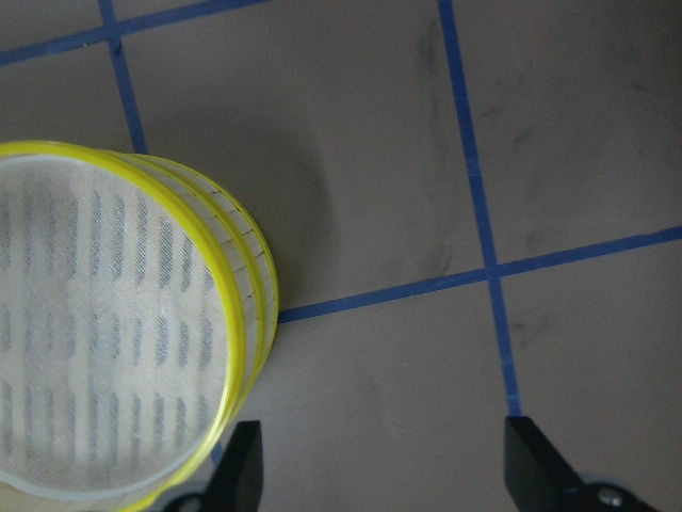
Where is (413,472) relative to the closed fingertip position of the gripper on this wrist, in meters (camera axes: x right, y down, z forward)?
(0.043, 0.119, 0.242)

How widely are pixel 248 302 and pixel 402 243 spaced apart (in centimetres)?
13.9

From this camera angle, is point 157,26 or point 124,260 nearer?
point 124,260

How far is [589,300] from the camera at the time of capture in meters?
0.381

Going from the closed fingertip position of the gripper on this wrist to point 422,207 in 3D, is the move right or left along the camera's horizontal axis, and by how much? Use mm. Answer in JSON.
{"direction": "right", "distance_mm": 46}

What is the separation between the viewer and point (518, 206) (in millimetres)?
372

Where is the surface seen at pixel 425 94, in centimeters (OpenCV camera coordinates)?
(5.8, -11.6, 36.2)

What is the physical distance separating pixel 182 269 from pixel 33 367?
4.53 inches

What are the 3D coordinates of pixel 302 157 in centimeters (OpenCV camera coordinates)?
(-3.4, -7.1, 36.9)

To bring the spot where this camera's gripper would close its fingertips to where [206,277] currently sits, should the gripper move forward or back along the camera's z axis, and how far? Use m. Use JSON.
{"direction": "forward", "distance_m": 0.132}

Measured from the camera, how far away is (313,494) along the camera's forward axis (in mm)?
405

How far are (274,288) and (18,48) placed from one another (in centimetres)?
25.9

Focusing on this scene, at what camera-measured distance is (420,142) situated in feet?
1.204

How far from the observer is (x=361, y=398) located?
1.290ft

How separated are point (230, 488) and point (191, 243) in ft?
0.648

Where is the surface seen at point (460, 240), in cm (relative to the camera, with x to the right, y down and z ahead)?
(8.7, -0.9, 37.6)

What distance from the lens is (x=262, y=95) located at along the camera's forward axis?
0.363 meters

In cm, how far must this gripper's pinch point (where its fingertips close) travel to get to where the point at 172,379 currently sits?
18.4

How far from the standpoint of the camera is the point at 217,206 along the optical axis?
31.6 centimetres

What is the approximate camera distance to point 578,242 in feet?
1.232

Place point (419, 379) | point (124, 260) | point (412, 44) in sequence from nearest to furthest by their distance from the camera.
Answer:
point (124, 260) → point (412, 44) → point (419, 379)

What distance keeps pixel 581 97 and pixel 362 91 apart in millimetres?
161

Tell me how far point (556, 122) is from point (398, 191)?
127 mm

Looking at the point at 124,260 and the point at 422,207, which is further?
the point at 422,207

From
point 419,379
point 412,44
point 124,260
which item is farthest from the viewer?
point 419,379

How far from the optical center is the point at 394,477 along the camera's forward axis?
0.402m

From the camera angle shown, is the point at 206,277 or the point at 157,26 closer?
the point at 206,277
